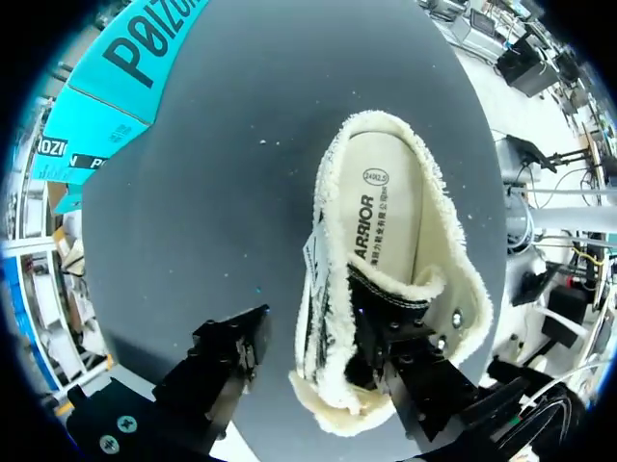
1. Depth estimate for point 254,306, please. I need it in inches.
roughly 6.8 inches
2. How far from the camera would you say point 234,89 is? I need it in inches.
roughly 6.3 inches
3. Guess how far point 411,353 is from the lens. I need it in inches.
roughly 2.6 inches
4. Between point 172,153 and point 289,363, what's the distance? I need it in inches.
roughly 9.9 inches
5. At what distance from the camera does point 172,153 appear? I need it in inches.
roughly 6.6 inches
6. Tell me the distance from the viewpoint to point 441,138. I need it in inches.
roughly 6.0 inches
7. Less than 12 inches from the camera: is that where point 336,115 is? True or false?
true
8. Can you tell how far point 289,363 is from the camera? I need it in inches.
roughly 6.8 inches
